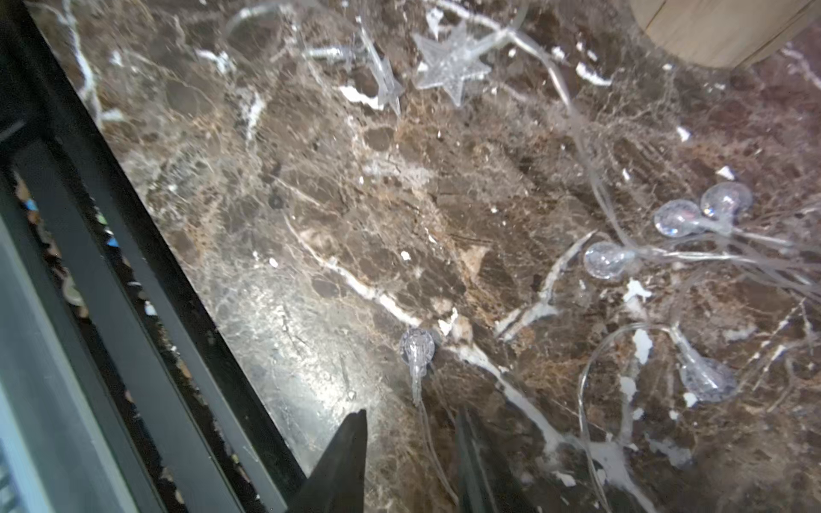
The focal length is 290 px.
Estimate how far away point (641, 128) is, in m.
0.160
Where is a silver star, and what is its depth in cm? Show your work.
Pixel: (451, 63)
Endpoints: (415, 82), (471, 50)
Apparent span = sqrt((471 - 415)^2 + (82 - 50)^2) = 64 px
Physical span: about 4.0 cm
Depth = focal length * physical span / apparent span = 290 * 4.0 / 64 = 18.1 cm
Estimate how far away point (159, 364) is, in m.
0.148
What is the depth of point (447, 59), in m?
0.176
